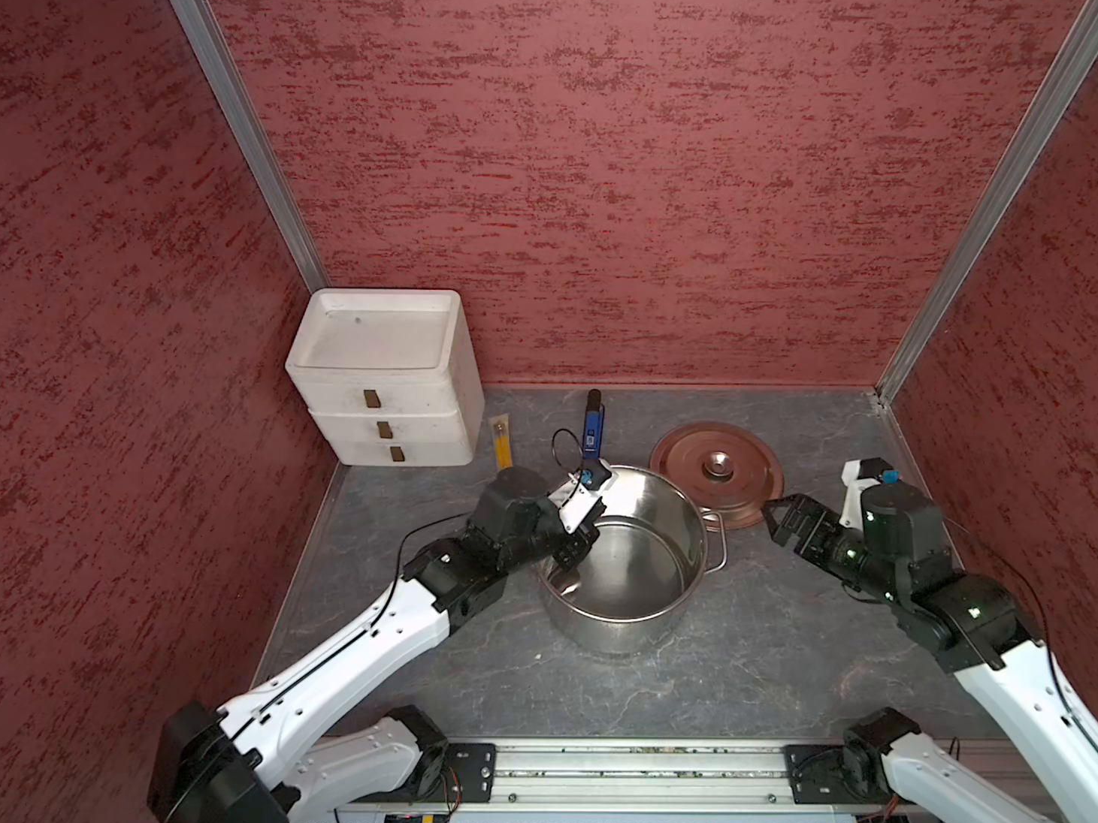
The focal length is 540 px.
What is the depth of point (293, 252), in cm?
97.6
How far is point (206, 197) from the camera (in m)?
0.767
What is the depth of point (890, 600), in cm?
54.0
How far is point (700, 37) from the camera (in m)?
0.747
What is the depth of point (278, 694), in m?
0.431
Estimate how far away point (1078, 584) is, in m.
0.772
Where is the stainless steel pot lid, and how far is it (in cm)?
(731, 469), 106.9 cm
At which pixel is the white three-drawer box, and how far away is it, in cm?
(385, 376), 91.4 cm
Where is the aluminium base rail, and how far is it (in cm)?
(533, 776), 76.7 cm
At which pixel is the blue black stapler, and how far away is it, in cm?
(595, 410), 113.6 cm
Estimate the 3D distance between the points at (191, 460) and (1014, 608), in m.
0.963
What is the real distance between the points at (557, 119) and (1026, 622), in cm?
85.5
